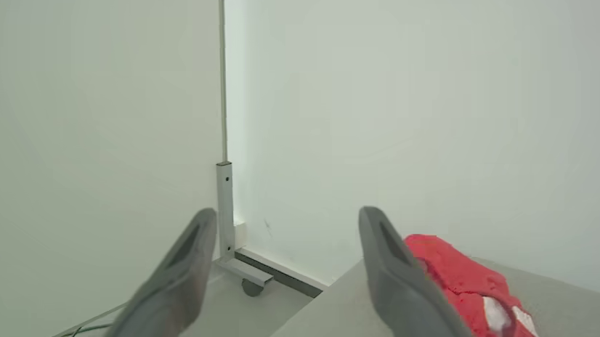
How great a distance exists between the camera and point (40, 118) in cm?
62.9

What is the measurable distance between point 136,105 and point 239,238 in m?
0.537

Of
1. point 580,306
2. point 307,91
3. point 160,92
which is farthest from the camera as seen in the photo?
point 307,91

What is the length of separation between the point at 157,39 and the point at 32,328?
66.9 cm

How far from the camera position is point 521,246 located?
2.229ft

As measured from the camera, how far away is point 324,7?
865 mm

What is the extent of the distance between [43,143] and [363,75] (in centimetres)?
66.8

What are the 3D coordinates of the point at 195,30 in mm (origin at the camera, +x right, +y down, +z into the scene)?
(-252, -331, 881)

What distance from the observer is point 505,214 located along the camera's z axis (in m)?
0.691

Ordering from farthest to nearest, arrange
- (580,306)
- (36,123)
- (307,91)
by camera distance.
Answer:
(307,91) > (36,123) > (580,306)

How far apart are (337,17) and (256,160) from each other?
441 mm

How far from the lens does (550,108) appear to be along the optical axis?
0.634 meters

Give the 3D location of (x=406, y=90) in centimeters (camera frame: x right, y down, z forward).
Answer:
(22.5, -16.3, 77.8)

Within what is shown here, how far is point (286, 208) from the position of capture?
102.2 centimetres

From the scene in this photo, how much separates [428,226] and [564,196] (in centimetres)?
25.0

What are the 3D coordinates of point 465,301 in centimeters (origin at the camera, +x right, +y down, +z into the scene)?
(18.0, 14.4, 37.4)

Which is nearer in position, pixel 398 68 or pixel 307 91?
pixel 398 68

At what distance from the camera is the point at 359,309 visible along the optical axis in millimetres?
436

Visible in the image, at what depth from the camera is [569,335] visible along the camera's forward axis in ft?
1.227

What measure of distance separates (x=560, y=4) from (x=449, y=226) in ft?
1.423

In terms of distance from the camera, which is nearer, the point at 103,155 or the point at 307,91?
the point at 103,155

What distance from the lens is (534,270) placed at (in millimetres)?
670

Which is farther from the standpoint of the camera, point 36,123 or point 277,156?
point 277,156
